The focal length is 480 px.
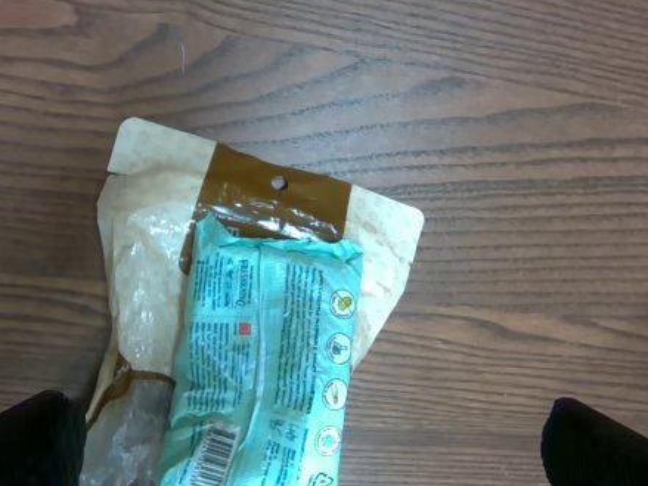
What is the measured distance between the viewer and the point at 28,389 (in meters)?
0.223

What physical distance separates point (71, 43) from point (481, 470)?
311mm

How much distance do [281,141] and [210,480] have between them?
15.4 centimetres

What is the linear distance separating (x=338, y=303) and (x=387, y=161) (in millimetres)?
81

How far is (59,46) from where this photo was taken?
0.208 meters

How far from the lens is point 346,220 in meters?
0.234

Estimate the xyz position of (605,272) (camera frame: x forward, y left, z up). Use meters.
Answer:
(0.281, -0.163, -0.017)

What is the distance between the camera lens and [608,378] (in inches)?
11.46

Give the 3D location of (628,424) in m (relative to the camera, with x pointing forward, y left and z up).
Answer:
(0.298, -0.188, -0.112)

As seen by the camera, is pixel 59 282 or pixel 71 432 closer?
pixel 71 432

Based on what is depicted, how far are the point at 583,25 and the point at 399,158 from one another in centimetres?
12.3

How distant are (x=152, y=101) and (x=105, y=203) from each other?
0.052 meters

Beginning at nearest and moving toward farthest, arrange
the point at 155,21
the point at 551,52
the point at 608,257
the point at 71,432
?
the point at 71,432 → the point at 155,21 → the point at 551,52 → the point at 608,257

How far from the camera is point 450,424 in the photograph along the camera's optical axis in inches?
10.75

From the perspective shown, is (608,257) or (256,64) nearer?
(256,64)

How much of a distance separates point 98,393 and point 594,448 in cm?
19.6

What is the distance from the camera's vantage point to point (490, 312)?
269 mm

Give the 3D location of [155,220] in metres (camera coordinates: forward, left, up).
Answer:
(0.206, 0.073, 0.010)

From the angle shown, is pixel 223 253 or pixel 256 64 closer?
pixel 223 253

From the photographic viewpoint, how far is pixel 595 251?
27.8cm

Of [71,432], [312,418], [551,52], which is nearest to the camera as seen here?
[71,432]

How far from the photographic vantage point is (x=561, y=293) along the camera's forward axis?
0.277 metres

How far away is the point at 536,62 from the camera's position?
0.256 m
